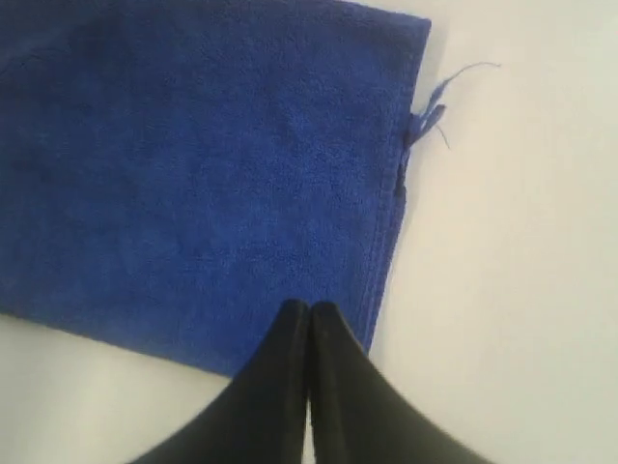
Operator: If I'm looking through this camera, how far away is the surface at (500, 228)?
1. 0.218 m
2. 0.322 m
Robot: 1.
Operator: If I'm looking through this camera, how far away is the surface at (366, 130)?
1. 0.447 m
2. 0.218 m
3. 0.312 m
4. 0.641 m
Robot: 2.
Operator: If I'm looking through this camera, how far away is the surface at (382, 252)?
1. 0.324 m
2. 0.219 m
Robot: 2.
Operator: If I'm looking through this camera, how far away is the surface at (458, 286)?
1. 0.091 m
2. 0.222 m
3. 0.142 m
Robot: 2.
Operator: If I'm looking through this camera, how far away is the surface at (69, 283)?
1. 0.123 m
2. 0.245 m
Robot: 2.
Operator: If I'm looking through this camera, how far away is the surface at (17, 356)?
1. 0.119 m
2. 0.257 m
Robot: 2.
